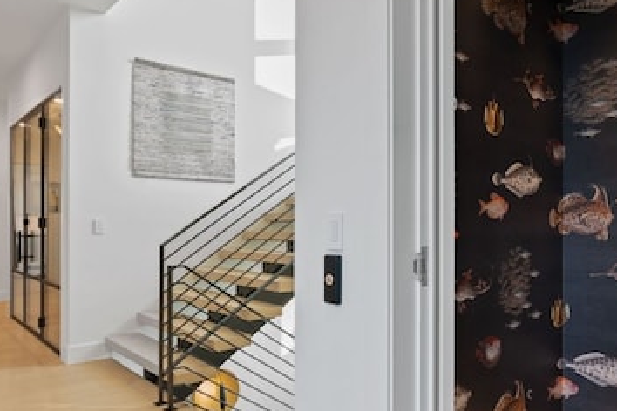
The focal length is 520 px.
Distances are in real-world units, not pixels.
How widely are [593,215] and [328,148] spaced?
1456mm

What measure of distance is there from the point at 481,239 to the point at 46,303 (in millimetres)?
4293

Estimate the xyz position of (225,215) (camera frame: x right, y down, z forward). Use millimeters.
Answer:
(-766, 98, 4866)

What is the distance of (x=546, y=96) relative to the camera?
94.8 inches

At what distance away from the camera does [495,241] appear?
2.11 meters

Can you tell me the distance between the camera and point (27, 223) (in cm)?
547

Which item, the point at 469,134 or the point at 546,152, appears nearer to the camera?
the point at 469,134

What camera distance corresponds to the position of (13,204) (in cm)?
598

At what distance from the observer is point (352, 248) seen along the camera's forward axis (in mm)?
1571

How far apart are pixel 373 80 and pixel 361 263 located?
0.53m

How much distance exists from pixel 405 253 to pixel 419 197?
0.54 feet

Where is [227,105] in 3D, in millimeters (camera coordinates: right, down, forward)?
(-789, -967, 5180)

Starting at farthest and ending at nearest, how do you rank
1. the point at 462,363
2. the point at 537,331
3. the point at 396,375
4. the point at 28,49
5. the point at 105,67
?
the point at 28,49 > the point at 105,67 > the point at 537,331 > the point at 462,363 > the point at 396,375

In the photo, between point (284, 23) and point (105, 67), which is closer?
point (105, 67)

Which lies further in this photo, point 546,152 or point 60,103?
point 60,103

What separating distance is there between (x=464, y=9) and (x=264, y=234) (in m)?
3.30

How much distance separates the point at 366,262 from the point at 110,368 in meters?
3.20

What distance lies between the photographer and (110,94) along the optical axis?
14.6 feet

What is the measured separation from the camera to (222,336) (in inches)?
156

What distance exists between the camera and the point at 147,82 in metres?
4.66

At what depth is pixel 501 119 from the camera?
7.04 feet

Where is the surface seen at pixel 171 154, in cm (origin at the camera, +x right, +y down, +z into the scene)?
(-124, -46, 480)

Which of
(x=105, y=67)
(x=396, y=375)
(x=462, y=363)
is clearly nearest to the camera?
(x=396, y=375)
